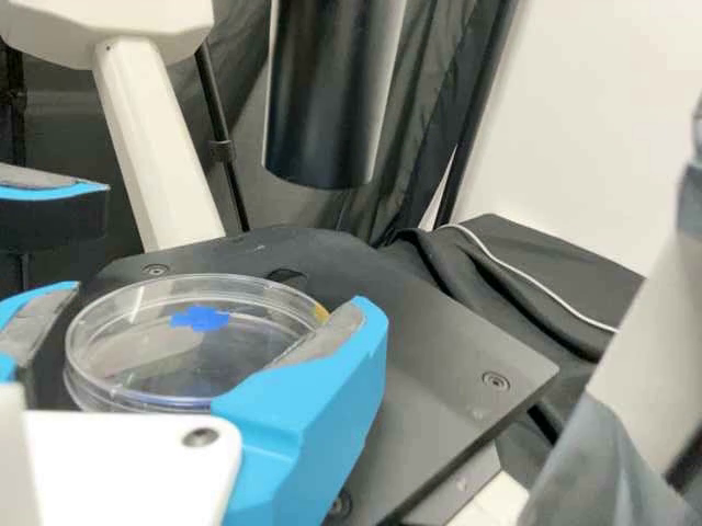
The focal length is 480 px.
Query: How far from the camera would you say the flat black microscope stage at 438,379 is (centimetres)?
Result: 21.2
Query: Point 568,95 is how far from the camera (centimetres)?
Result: 79.6
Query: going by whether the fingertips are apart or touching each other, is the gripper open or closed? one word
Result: Open
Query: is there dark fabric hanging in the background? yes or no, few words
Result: Yes, dark fabric behind
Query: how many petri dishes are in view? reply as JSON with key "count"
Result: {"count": 1}
